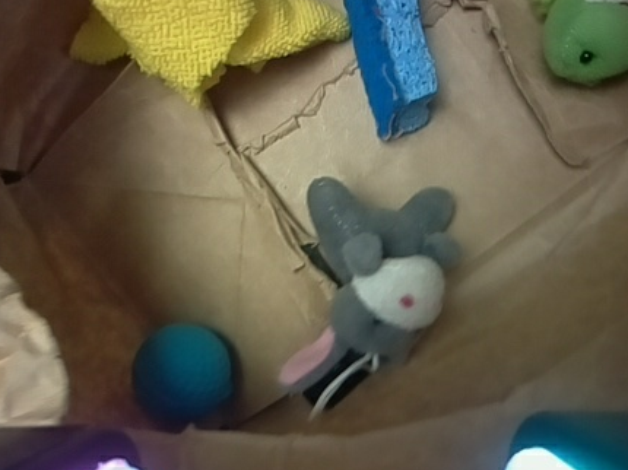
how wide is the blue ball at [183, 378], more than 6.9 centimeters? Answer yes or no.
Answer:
No
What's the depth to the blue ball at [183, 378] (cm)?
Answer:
Estimated at 18.8 centimeters.
